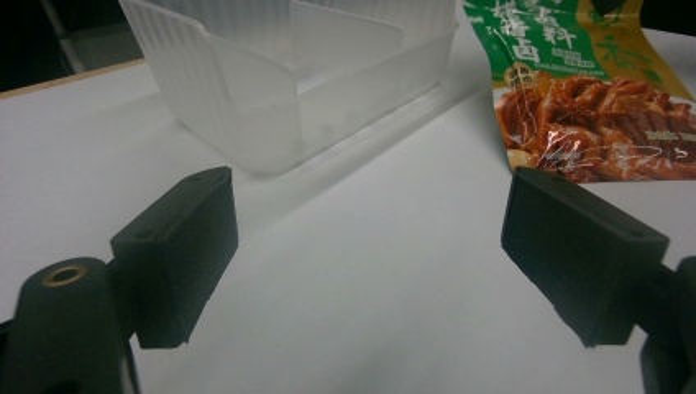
Point 503,358 and point 486,151: distance? Measure in inches. Just the number. -> 6.1
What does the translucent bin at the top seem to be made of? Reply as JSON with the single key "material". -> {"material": "plastic"}
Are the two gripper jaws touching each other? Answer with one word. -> No
Determine the distance from the pouch at 590,105 to point 206,286. Measure in inches. Just the number. -> 11.5
The pouch at 590,105 is how far from the camera? Measure in inches. Just the number. -> 10.3
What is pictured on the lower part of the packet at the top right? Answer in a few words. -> reddish-brown food
